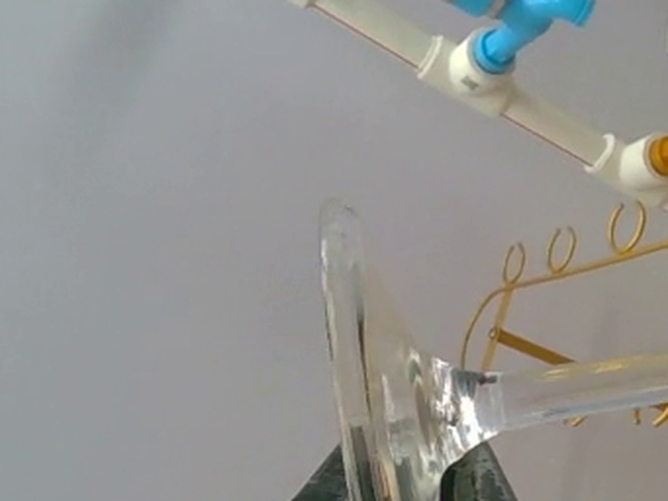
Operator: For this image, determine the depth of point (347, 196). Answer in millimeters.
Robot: 766 mm.
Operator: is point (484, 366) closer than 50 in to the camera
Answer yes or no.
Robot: Yes.
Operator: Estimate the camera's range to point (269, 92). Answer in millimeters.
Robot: 771 mm.
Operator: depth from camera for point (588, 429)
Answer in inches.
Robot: 31 in.
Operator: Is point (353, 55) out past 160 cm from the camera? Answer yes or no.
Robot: No.
